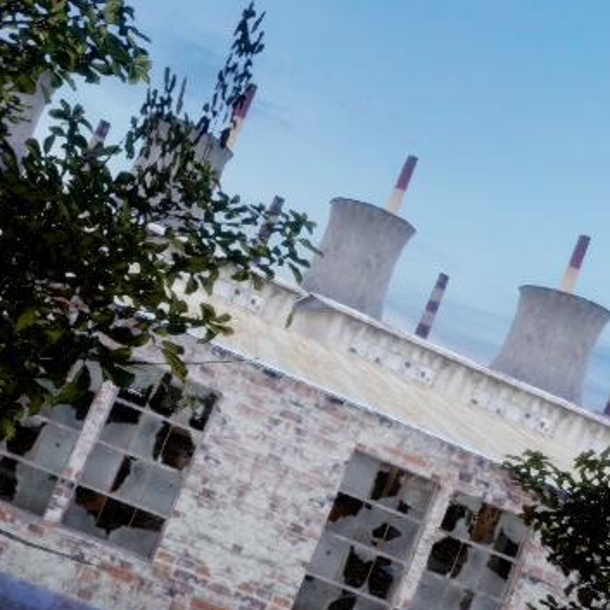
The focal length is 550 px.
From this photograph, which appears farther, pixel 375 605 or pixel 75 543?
pixel 375 605

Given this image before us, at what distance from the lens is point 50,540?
30.4 feet

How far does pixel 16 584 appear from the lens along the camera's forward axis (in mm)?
7211

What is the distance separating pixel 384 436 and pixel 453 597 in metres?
6.36

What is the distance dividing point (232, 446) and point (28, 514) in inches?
143

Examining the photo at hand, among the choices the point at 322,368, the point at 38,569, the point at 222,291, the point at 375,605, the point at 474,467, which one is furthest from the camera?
the point at 222,291

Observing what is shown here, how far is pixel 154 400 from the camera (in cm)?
1976

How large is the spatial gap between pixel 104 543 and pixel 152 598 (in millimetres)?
1242

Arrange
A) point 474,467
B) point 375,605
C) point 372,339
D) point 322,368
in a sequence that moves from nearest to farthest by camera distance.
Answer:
point 474,467 < point 322,368 < point 375,605 < point 372,339

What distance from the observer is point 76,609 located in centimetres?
732

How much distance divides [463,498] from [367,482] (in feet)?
46.3

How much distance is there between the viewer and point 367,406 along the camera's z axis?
32.7ft

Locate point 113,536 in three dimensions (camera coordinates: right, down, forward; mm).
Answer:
(-4240, 5063, 12129)

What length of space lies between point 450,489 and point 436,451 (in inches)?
28.6

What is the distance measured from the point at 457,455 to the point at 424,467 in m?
0.65

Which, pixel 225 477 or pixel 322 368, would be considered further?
pixel 322 368

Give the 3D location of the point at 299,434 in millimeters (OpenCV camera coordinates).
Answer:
(-129, 2282, 9940)

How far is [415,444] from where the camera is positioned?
33.7ft

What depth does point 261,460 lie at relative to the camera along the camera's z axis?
9.83 metres

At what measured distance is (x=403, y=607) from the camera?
10267 mm

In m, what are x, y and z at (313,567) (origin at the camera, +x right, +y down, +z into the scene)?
(0.17, 7.10, 15.45)

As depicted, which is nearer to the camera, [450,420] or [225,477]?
[225,477]

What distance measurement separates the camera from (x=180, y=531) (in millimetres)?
9619
